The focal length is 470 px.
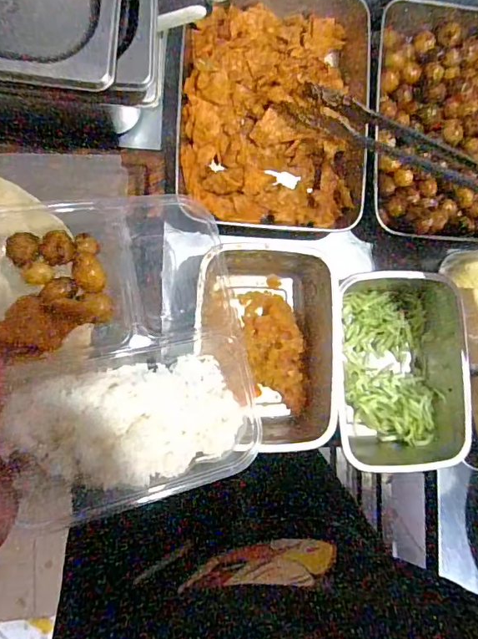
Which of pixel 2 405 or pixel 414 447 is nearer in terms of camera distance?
pixel 2 405

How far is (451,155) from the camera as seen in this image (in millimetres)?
487

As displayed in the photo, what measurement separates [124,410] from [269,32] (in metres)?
0.42

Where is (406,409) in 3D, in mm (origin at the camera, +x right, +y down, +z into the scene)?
(179, 95, 500)

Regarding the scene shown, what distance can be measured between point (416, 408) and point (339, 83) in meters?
0.36

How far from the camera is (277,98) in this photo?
18.33 inches

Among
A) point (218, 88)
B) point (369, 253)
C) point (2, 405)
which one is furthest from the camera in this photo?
point (369, 253)

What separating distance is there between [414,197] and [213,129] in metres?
0.22

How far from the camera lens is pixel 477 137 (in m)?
0.49

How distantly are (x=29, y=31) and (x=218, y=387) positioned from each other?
32.0cm

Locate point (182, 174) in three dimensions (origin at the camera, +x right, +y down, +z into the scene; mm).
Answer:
(-57, -145, 463)

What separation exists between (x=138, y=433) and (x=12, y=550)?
120.3 centimetres

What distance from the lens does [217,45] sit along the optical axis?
46.3 cm

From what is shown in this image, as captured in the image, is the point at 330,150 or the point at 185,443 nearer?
the point at 185,443

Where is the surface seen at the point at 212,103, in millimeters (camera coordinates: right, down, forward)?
(-27, -220, 464)

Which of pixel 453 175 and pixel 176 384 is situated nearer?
pixel 176 384

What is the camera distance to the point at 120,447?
1.052 feet

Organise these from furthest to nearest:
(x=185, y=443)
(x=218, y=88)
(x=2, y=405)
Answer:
(x=218, y=88) → (x=185, y=443) → (x=2, y=405)

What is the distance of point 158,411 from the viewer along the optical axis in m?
0.34

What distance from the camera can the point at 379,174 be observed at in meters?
0.48

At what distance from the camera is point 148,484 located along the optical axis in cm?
32.1

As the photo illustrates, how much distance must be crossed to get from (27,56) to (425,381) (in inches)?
19.24

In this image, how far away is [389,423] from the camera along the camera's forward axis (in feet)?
1.65
